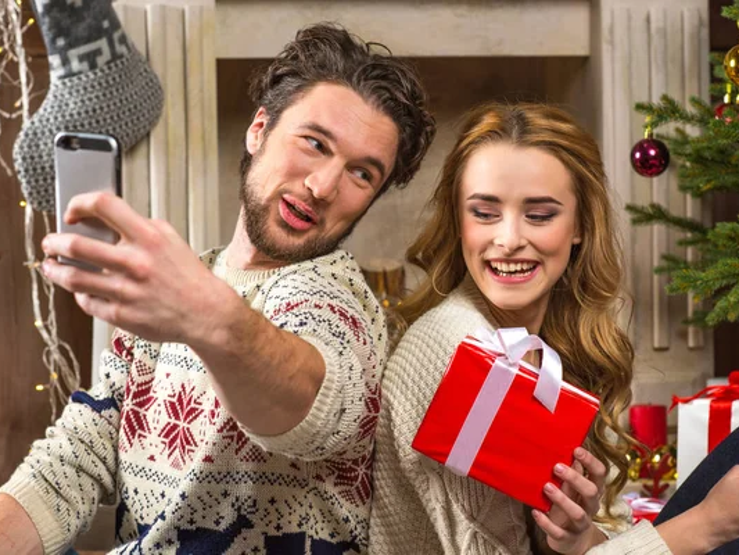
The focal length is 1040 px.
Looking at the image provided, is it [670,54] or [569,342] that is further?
[670,54]

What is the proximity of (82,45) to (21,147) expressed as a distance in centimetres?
32

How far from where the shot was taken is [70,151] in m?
0.95

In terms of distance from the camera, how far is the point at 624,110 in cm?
310

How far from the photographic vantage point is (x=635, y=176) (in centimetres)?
311

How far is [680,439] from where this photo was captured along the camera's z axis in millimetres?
2226

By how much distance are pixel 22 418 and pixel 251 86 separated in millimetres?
1902

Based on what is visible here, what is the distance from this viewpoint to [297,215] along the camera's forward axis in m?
1.46

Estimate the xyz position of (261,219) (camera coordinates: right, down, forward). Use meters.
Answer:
(-0.15, -0.08, 1.47)

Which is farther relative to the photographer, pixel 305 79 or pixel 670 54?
pixel 670 54

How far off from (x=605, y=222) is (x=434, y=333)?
0.37 metres

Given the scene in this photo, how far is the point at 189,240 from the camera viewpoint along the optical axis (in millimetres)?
2968

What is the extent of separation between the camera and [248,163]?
1.60 metres

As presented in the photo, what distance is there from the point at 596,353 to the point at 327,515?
0.51 meters

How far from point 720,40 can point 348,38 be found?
6.92ft

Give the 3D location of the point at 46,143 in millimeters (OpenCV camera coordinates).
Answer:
(-865, -358, 2771)

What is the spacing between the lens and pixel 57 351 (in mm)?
3023

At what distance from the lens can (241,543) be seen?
1.29 metres

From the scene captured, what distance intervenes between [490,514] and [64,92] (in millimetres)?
1863

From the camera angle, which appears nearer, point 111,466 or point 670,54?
point 111,466

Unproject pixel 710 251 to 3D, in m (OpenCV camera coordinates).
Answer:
(0.92, -0.07, 2.81)
